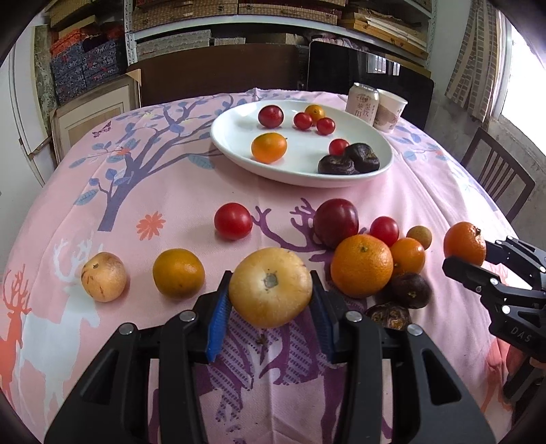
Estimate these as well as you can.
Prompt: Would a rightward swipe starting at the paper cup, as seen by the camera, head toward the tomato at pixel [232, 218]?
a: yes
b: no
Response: b

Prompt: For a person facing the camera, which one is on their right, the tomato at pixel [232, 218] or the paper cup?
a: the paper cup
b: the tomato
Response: b

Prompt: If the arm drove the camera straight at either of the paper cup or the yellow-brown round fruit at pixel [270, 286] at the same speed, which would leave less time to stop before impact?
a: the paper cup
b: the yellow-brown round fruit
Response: b

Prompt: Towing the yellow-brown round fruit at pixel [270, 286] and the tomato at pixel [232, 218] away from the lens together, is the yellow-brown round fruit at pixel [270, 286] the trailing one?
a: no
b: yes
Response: b

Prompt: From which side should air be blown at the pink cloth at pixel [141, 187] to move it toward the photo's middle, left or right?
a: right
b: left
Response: b

